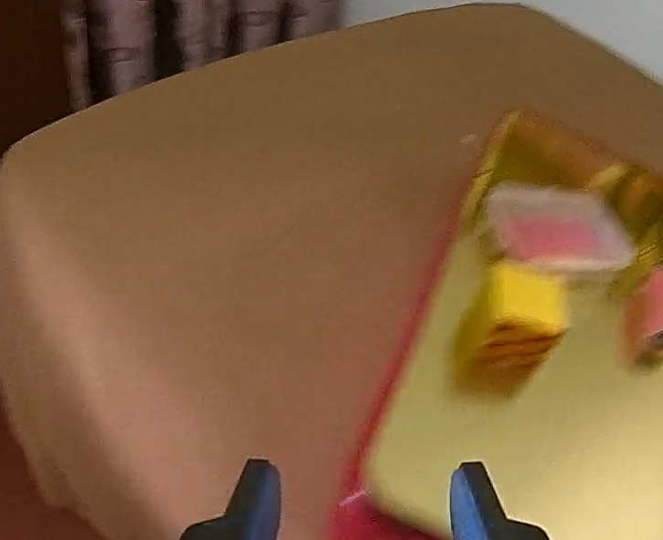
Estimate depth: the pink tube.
0.258 metres
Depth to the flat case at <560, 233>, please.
0.276 metres
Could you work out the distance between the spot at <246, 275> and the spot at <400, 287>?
0.076 metres
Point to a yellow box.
<515, 329>
